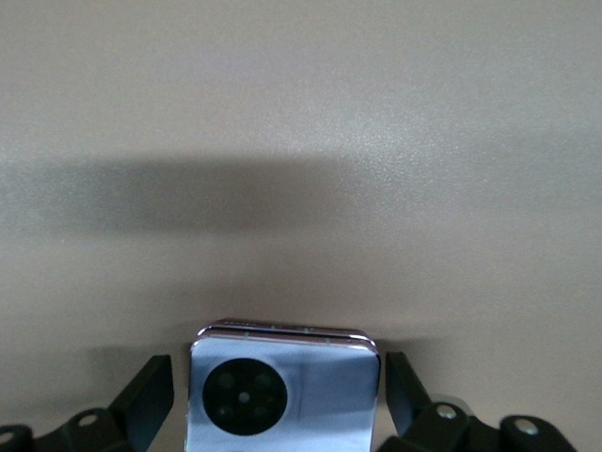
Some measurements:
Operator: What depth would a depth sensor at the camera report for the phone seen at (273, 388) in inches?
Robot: 5.5 inches.
